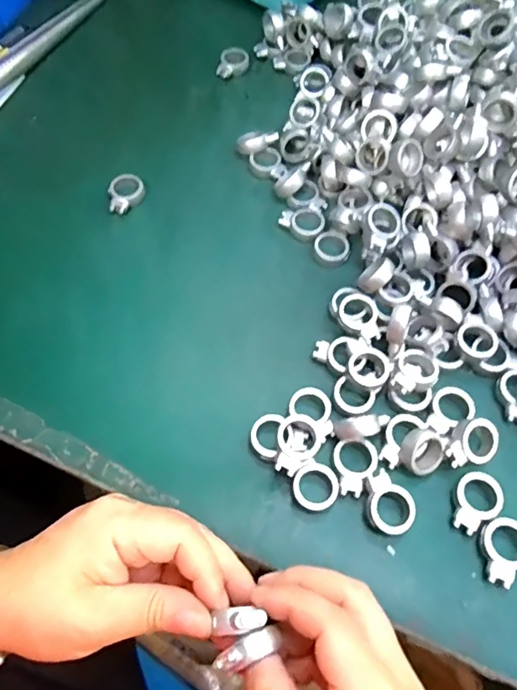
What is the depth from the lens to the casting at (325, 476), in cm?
29.7
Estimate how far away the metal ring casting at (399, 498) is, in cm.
29.0
